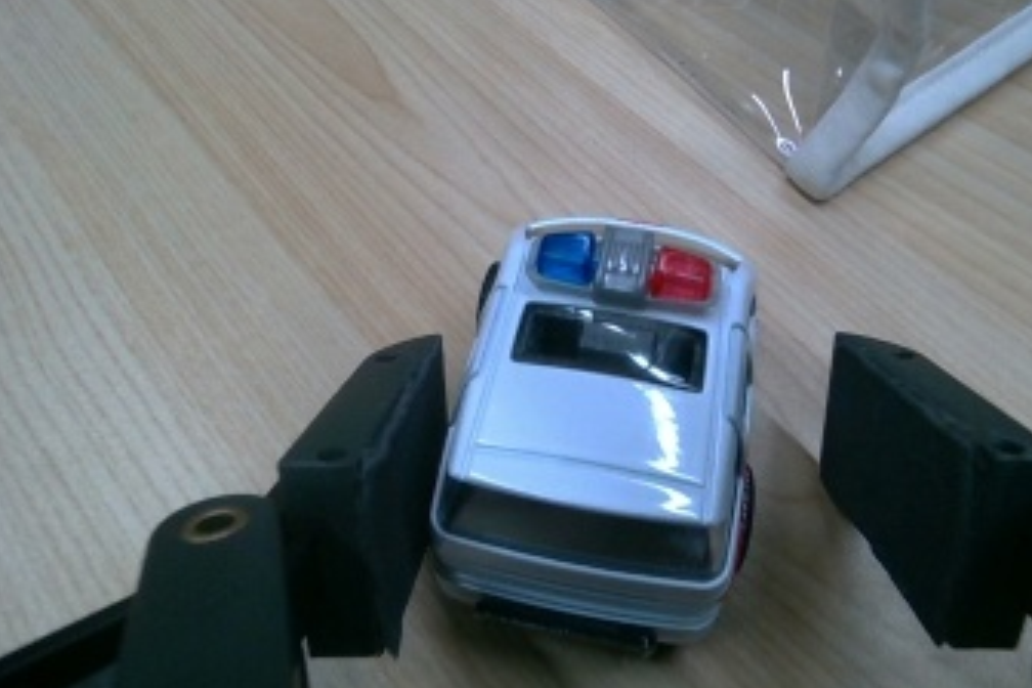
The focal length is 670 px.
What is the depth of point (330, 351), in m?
0.118
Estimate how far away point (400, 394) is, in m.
0.076
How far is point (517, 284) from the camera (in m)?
0.083
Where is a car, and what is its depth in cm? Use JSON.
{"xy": [594, 505], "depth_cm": 7.7}
